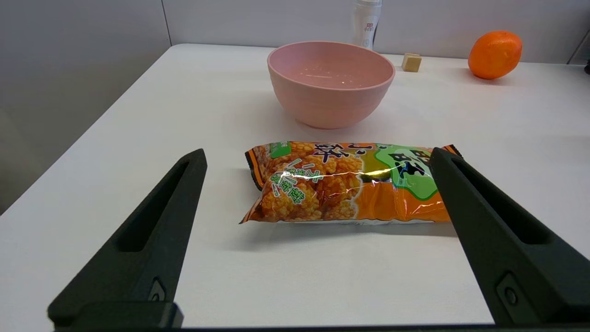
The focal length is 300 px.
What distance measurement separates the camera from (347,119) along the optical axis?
1.076 feet

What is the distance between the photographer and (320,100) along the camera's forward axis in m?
0.304

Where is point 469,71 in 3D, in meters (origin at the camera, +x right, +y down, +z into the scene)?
(0.318, -0.183, 0.550)

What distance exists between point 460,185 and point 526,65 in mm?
666

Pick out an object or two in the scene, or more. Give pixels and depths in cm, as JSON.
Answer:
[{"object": "snack bag", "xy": [350, 181], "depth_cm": 23.5}, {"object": "orange", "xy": [495, 53], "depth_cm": 48.0}]

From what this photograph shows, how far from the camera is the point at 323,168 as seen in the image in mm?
239

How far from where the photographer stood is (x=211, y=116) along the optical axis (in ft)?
1.259

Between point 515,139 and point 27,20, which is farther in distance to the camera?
point 27,20

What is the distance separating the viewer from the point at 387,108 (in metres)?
0.424

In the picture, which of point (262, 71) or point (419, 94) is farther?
point (262, 71)

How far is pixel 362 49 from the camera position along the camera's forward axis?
38.9 centimetres

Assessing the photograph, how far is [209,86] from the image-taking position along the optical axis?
17.71 inches

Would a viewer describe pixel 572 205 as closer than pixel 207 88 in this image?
Yes

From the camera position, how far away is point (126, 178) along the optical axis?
0.288 meters

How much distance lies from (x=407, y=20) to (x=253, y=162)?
0.464 m

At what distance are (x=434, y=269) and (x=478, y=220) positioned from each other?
0.159 metres

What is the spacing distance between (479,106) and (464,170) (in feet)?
1.344

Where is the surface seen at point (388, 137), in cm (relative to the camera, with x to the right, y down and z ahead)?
(10.9, -4.0, 36.6)
